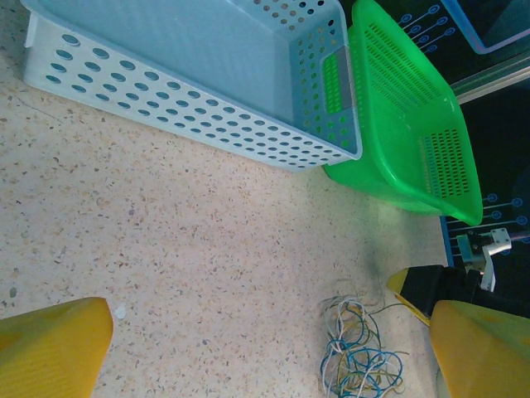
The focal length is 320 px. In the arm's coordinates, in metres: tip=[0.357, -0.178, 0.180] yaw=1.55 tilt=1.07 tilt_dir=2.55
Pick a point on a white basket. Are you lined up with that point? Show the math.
White basket: at (89, 54)
Going straight down, the gripper lands at: (89, 315)
Offset right in the image ≈ -0.046 m
Offset up in the image ≈ 0.136 m
Image right, in the arm's axes = (cos(yaw), sin(yaw)) = (cos(1.55), sin(1.55)) = (0.021, 1.000)
Image up, in the arm's axes = (-sin(yaw), cos(yaw)) = (-1.000, 0.021)
Move = offset right × image right + offset up × image up = -0.046 × (0.021, 1.000) + 0.136 × (-1.000, 0.021) = (-0.137, -0.043) m
Target = tip + move = (0.357, -0.178) + (-0.137, -0.043) = (0.220, -0.221) m
Length of the move = √((-0.137)² + (-0.043)²) = 0.144 m
Lined up (within 0.02 m)? 0.144 ≥ 0.02, so no
